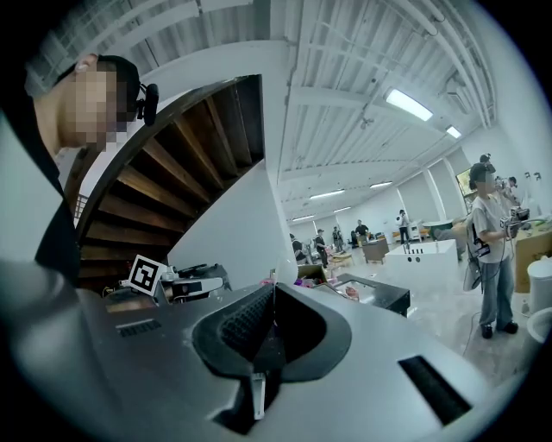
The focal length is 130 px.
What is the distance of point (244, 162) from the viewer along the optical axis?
5.752 feet

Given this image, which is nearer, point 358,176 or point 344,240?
point 358,176

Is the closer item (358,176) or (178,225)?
(178,225)

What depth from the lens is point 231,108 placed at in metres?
0.93

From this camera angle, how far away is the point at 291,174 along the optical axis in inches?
102.53

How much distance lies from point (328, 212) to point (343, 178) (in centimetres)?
166.4

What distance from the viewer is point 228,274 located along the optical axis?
1.60 meters

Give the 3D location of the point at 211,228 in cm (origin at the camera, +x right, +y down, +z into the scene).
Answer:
(-86.8, 11.4, 169.7)

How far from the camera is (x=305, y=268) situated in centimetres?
130.3

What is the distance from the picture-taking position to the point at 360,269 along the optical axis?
3.48 metres

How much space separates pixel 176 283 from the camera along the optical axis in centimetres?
20.8

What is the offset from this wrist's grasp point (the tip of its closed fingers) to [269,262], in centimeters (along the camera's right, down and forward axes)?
(-6.0, 51.1, 159.5)

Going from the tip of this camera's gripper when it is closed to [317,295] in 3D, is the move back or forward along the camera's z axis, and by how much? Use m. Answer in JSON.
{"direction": "back", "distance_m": 0.027}

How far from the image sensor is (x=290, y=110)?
106.8 centimetres

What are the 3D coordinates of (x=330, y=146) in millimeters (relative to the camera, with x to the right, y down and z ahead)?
(1023, -1342, 2077)

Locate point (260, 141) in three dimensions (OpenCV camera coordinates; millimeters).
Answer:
(-198, -1078, 1615)

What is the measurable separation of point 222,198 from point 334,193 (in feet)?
11.27

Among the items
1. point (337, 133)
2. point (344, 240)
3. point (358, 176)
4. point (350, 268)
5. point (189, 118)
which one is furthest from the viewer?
point (344, 240)

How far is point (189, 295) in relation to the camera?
214mm

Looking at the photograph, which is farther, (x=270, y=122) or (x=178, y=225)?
(x=178, y=225)

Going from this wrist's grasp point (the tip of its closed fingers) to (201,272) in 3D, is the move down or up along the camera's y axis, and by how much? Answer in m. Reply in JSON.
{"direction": "down", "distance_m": 0.445}

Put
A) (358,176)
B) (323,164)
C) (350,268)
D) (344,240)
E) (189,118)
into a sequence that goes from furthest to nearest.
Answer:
(344,240)
(350,268)
(358,176)
(323,164)
(189,118)

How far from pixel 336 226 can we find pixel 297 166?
11.041 feet

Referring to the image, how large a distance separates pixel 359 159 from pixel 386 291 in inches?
116.70

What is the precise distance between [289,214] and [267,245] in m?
3.00

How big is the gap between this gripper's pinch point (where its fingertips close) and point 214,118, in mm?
1275

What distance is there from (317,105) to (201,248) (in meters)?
2.38
